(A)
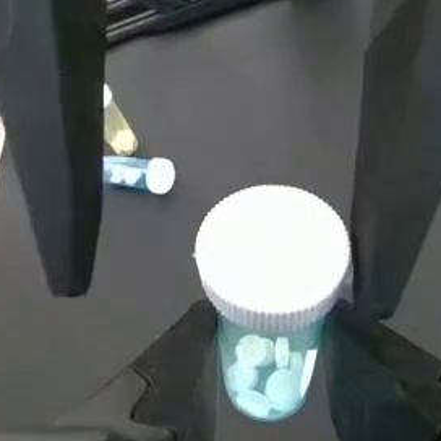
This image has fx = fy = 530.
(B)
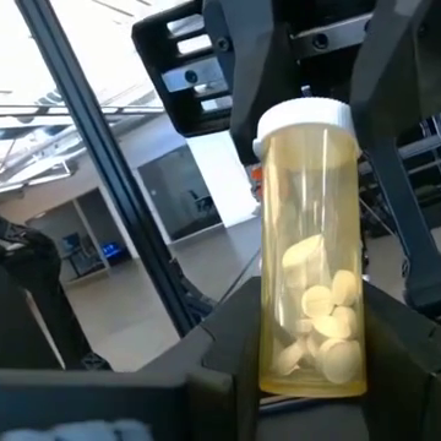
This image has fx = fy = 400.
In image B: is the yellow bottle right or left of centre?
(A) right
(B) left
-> A
